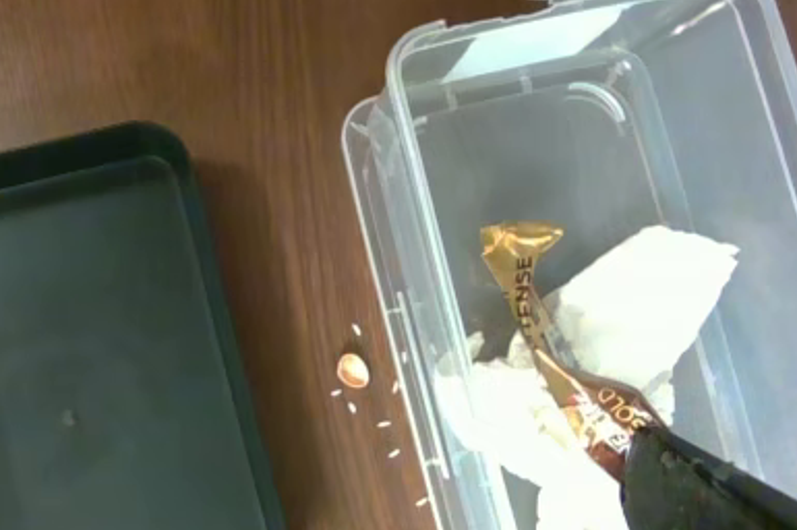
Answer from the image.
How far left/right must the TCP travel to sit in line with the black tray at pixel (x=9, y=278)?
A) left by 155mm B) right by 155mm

A

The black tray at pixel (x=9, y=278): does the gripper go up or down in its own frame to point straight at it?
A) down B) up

A

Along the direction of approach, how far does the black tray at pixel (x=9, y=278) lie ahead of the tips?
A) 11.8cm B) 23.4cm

B

